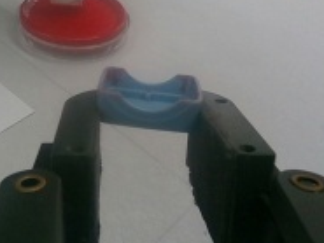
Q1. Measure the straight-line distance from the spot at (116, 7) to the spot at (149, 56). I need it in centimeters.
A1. 4.6 cm

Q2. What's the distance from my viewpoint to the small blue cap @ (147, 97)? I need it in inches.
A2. It's 3.3 in away.

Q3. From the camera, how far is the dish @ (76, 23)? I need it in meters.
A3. 0.253 m.

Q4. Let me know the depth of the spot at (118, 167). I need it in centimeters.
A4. Roughly 19.3 cm.

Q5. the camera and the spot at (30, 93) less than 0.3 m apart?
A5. yes

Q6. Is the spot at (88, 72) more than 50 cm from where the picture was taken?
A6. no

